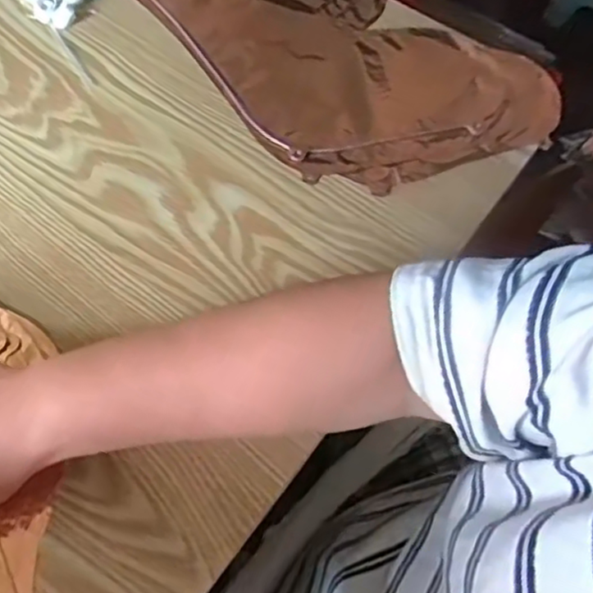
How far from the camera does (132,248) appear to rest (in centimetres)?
44.5

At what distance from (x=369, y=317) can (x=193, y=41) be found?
0.35 m

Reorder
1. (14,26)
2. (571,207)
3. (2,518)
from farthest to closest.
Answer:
1. (571,207)
2. (14,26)
3. (2,518)

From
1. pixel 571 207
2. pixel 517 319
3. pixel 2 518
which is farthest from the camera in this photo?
pixel 571 207

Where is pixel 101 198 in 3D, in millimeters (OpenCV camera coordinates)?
(-147, -74, 457)

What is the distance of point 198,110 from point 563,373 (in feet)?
1.16

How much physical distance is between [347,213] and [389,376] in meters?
0.20

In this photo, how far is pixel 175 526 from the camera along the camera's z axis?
0.37m

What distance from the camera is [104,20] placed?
1.789 feet

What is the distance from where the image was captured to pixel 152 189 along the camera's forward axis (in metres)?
0.47

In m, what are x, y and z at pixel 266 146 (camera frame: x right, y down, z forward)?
(-0.026, -0.122, 0.514)

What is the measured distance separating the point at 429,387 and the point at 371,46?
390 millimetres

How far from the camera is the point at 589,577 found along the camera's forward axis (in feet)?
0.86

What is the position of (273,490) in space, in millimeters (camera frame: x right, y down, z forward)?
(-17, 115, 390)

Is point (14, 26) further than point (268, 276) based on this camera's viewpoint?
Yes

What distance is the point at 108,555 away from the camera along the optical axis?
352mm

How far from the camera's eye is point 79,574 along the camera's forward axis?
34.3 cm

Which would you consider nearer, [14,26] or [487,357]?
[487,357]

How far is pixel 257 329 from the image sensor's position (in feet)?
1.05

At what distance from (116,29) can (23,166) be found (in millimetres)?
172

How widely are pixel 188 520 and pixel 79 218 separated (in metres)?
0.22

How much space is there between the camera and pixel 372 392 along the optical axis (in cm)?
33.3

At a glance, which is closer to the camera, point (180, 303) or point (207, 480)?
point (207, 480)
